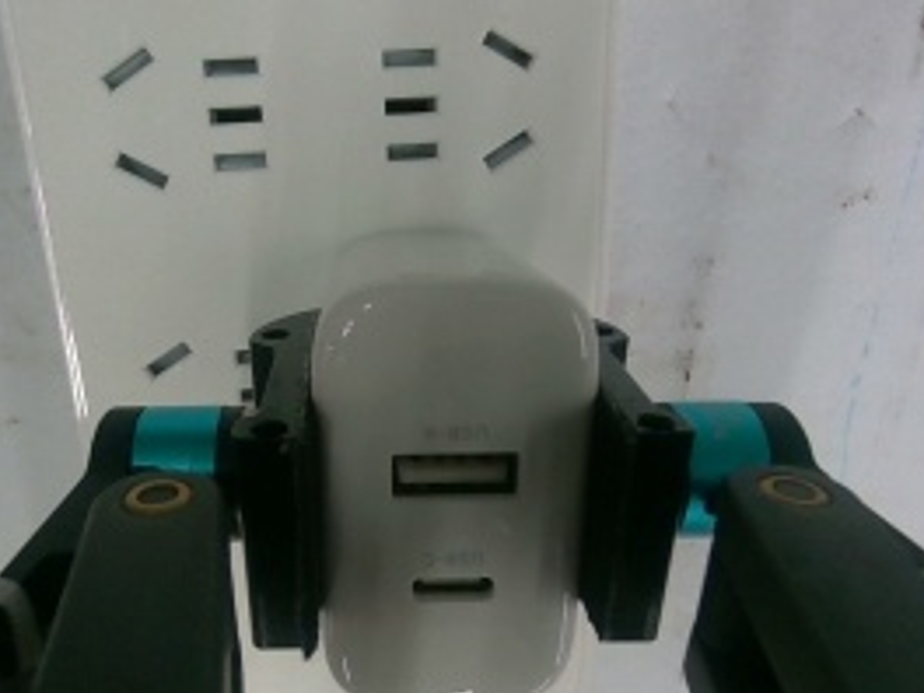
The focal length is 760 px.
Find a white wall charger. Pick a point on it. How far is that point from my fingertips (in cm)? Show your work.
Where the fingertips would meet: at (430, 463), depth ≈ 11.2 cm
White wall charger: at (456, 341), depth ≈ 8.4 cm
Ahead = object depth − fingertip depth = 8.4 − 11.2 = -2.8 cm
Right of the fingertips ≈ 0.1 cm
Down from the fingertips ≈ -1.5 cm
Distance = √(ahead² + right² + down²) = √((-2.8)² + 0.1² + (-1.5)²) = 3.2 cm
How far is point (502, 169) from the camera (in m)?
0.113
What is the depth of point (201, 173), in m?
0.111
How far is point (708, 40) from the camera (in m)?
0.137
